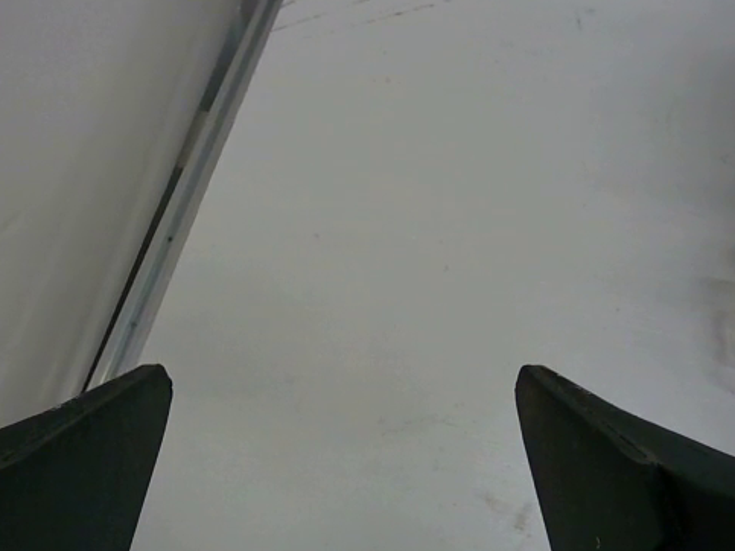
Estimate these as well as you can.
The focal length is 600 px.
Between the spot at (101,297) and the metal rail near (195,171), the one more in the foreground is the spot at (101,297).
